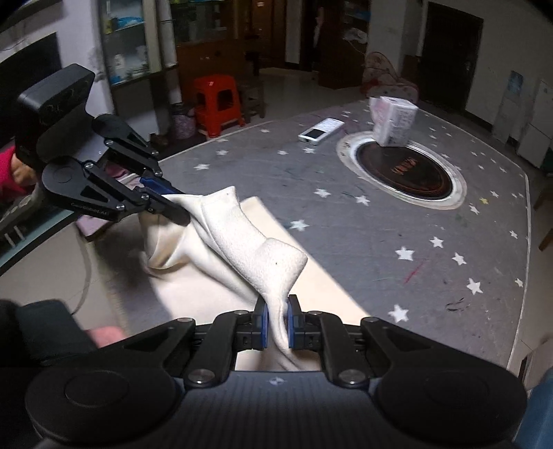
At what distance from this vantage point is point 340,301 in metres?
0.257

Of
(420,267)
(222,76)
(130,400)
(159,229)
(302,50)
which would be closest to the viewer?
(130,400)

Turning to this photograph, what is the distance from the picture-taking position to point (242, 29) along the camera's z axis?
72.26 inches

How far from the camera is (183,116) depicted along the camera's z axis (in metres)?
1.690

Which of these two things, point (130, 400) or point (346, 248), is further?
point (346, 248)

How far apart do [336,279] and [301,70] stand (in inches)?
188.88

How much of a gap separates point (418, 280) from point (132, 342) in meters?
0.322

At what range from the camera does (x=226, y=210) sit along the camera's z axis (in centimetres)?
19.1

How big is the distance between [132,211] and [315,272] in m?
0.200

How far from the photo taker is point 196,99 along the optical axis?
6.082 feet

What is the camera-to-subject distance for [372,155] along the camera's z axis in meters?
0.521

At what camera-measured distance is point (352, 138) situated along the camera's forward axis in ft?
1.871

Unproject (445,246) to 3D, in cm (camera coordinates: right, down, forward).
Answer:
(26.2, 1.1, 33.5)

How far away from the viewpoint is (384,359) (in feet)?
0.200

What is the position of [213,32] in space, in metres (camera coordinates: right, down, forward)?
(-0.561, -1.863, 1.704)

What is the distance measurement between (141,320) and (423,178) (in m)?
0.561

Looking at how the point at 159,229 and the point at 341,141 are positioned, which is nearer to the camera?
the point at 159,229

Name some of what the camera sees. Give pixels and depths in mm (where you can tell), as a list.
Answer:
- red stool (217,100): 1853 mm
- garment (255,255)
